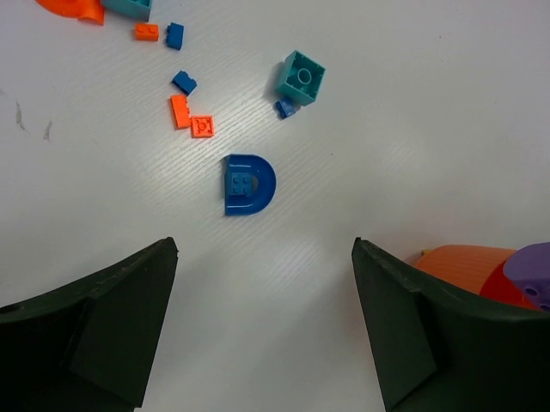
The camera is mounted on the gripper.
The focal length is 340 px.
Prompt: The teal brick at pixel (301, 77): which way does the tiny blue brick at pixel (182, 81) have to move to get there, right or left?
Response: right

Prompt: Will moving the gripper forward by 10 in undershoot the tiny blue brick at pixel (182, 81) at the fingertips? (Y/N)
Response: N

